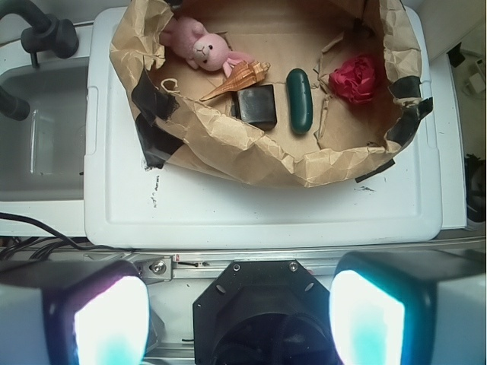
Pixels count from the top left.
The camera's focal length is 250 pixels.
> Looking at the picture, what's the actual width of the green capsule? (Unit: centimeters)
About 2.5 cm.
> Measure the width of the red paper from the image. (Unit: centimeters)
About 4.8 cm.
> What depth does the camera see the red paper at? (Unit: centimeters)
About 26.2 cm.
